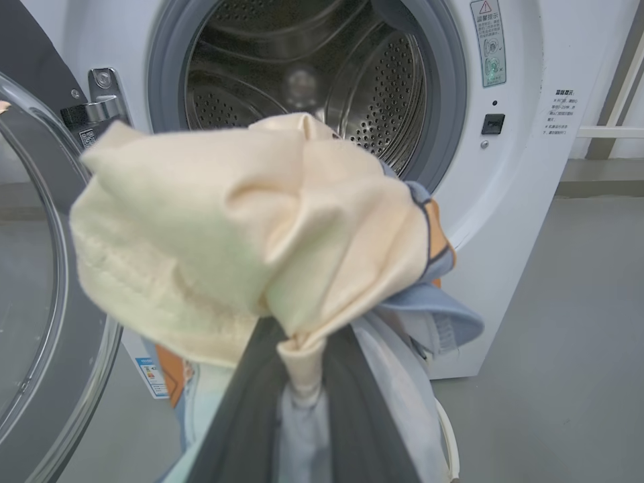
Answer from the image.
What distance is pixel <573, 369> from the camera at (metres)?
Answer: 0.612
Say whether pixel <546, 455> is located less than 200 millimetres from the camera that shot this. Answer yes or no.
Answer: no
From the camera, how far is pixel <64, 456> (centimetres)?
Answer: 18.7
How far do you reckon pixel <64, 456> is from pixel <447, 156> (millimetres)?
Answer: 407
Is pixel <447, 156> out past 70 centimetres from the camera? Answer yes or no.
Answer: no
